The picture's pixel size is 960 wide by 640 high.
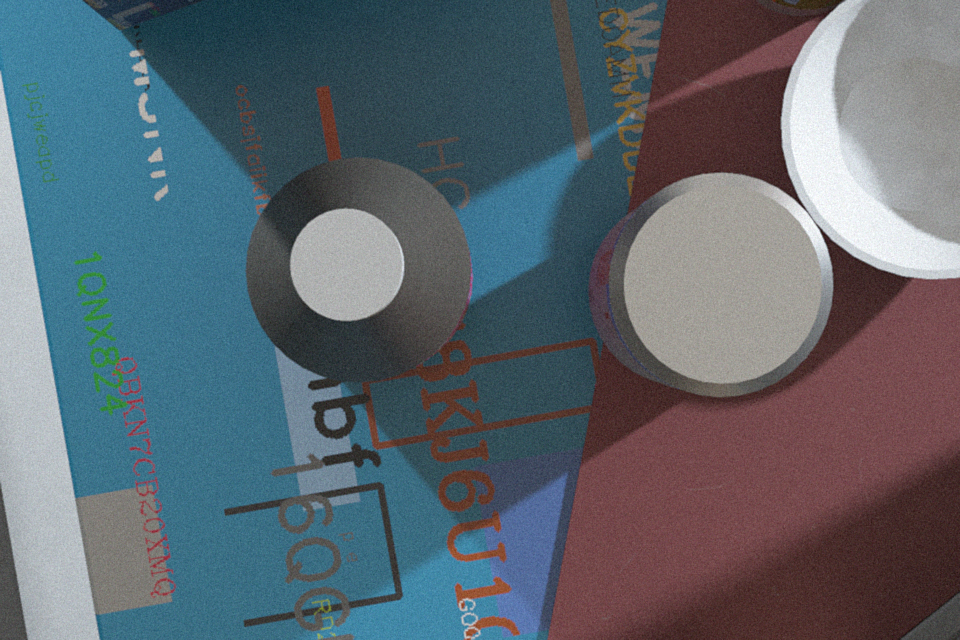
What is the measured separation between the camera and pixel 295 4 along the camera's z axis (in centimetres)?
71.7

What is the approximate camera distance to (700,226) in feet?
1.94

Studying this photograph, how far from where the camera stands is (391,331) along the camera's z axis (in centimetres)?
57.4

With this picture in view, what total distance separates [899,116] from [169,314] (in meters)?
0.27

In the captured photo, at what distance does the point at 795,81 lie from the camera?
2.230 feet

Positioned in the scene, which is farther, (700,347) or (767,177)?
(767,177)

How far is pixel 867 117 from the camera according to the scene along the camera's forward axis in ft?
2.33

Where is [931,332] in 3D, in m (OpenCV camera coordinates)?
(0.159, 0.004, 0.714)

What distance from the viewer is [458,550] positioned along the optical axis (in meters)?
0.72

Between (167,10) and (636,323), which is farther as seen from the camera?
(167,10)

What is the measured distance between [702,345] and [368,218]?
0.371ft

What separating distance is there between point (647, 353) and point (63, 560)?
101.5 centimetres

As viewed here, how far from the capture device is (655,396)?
71.4cm

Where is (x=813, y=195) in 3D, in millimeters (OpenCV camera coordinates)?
(113, -42, 689)

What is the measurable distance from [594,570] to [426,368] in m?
0.09

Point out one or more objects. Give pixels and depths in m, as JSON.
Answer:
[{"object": "bottle", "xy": [359, 270], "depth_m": 0.542}]

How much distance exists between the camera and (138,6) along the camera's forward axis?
0.69 meters
